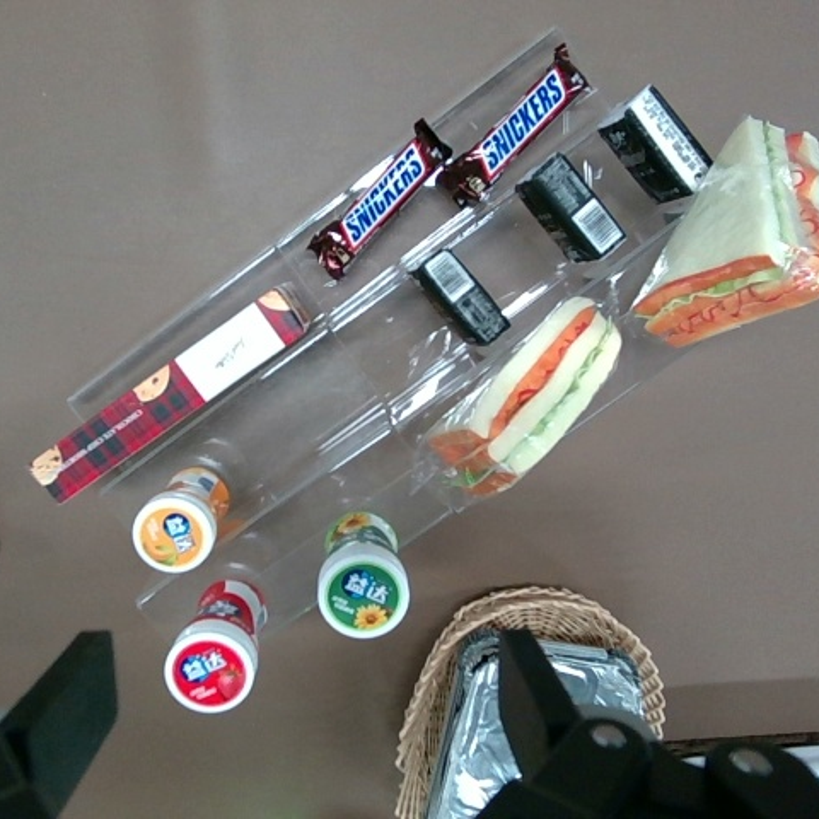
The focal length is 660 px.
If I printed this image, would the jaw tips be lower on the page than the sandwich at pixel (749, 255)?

yes

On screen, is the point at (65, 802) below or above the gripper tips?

below

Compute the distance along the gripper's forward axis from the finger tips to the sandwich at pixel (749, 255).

about 20.1 centimeters

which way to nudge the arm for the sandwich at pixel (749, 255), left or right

right

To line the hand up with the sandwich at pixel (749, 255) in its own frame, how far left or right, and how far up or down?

21.5 centimeters to the right and 11.0 centimeters up

